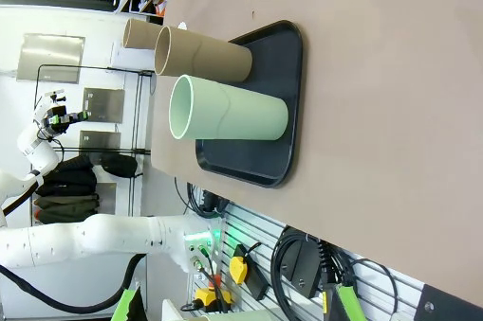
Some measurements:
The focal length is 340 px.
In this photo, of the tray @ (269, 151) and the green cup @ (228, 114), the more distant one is the tray.
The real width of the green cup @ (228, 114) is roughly 7.4 cm.
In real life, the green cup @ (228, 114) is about 17.7 cm long.
